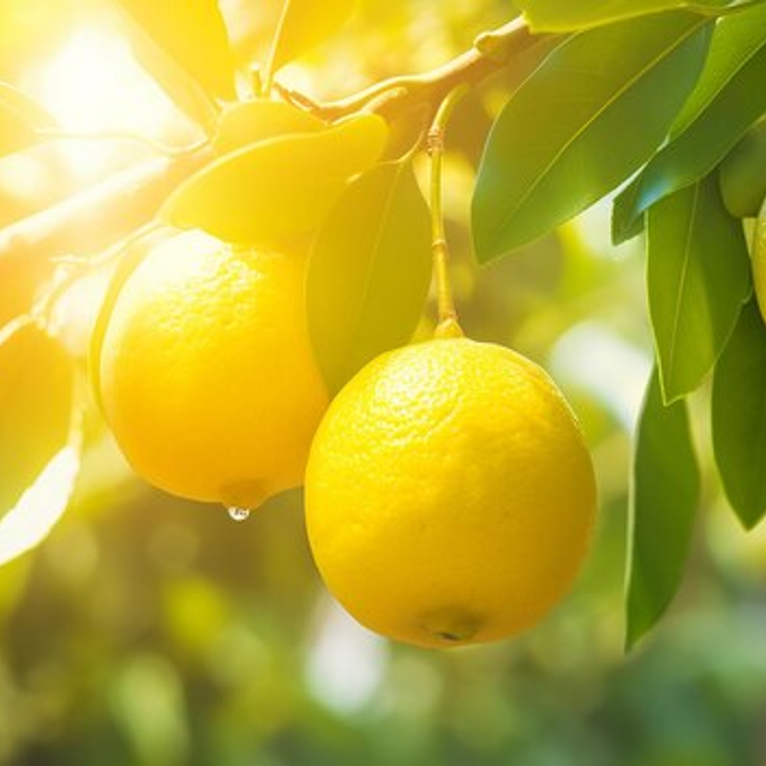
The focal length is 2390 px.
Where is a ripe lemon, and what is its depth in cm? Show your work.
Location: (450, 494)
Edge pixels: (439, 644), (461, 339)
Span in pixels = √((461 − 439)² + (644 − 339)²) = 306 px
Physical span ≈ 6.8 cm
Distance = focal length × physical span / span in pixels = 2390 × 6.8 / 306 = 53.1 cm
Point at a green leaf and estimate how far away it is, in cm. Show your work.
Location: (660, 511)
Edge pixels: (629, 649), (657, 376)
Span in pixels = √((657 − 629)² + (649 − 376)²) = 274 px
Physical span ≈ 7.4 cm
Distance = focal length × physical span / span in pixels = 2390 × 7.4 / 274 = 64.5 cm
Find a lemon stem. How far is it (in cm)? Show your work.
Location: (439, 217)
Edge pixels: (441, 99), (444, 337)
Span in pixels = √((444 − 441)² + (337 − 99)²) = 238 px
Physical span ≈ 5.8 cm
Distance = focal length × physical span / span in pixels = 2390 × 5.8 / 238 = 58.2 cm
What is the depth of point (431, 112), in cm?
58.2
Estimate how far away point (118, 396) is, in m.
0.563
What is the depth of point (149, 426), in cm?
55.6
